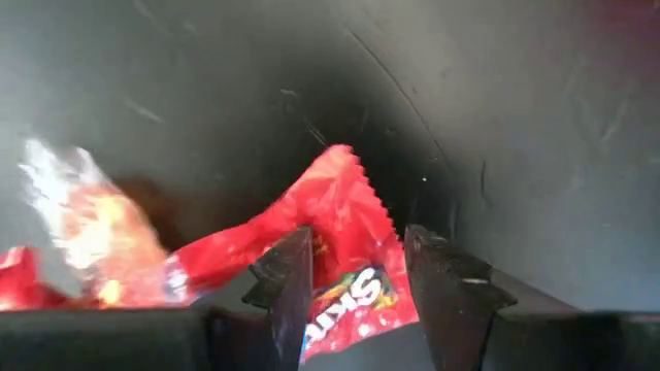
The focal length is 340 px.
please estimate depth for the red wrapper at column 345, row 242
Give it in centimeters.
10.1
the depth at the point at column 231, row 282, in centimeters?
6.7
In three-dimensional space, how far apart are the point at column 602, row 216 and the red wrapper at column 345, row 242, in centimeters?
8.4
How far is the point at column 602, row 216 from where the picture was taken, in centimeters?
10.7
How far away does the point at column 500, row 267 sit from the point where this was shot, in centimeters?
11.4
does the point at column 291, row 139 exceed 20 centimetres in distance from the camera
no
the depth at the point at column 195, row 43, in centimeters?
10.0
